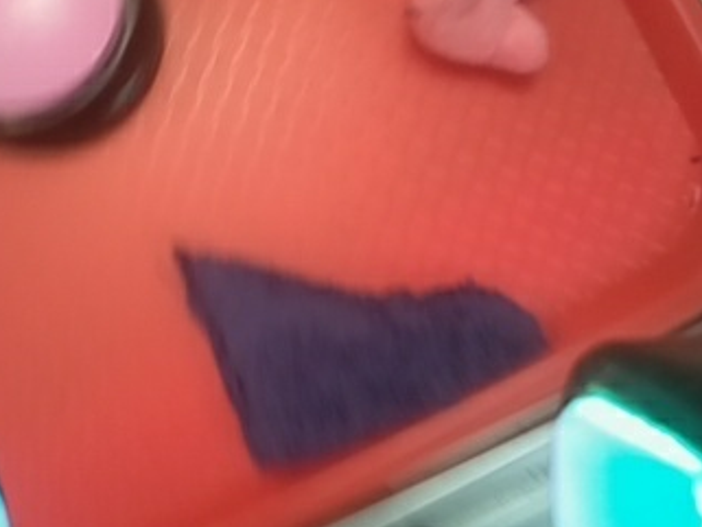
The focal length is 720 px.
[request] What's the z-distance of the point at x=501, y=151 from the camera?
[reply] The camera is 26.1 cm from the point at x=501, y=151.
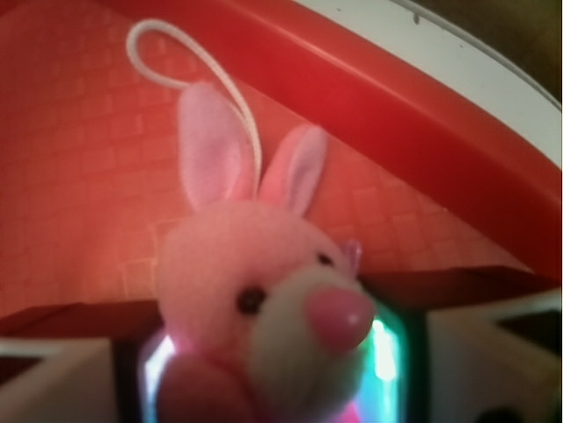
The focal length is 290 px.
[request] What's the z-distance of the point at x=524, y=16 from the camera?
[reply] The camera is 9.1 cm from the point at x=524, y=16.
